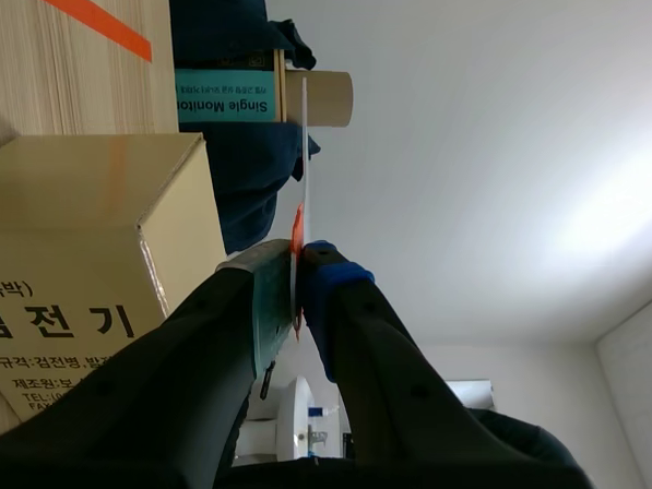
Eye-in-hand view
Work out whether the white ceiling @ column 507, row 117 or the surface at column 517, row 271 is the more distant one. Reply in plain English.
Farther: the surface at column 517, row 271

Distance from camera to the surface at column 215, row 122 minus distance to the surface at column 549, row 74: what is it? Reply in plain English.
Looks like -0.493 m.

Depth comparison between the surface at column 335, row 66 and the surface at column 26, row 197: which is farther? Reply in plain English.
The surface at column 335, row 66.

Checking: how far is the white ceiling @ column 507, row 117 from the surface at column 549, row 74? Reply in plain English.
It's about 0.149 m.

